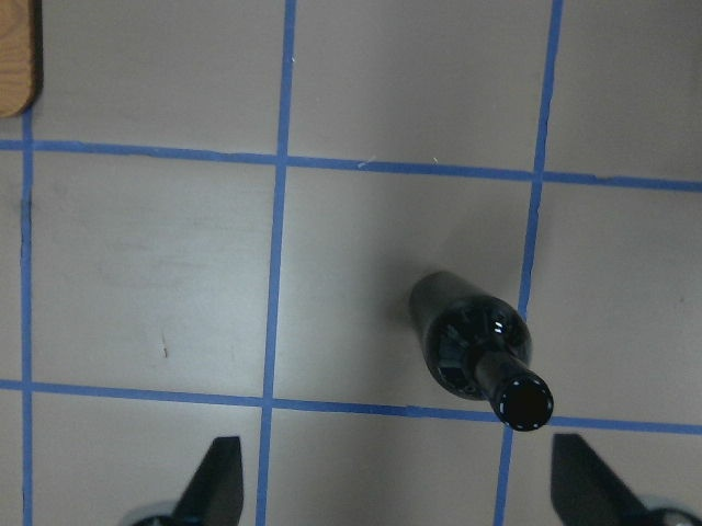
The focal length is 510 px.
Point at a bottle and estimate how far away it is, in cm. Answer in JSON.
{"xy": [476, 340], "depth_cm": 31.8}
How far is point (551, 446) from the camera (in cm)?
50.7
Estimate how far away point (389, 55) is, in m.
0.465
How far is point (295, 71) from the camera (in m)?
0.468
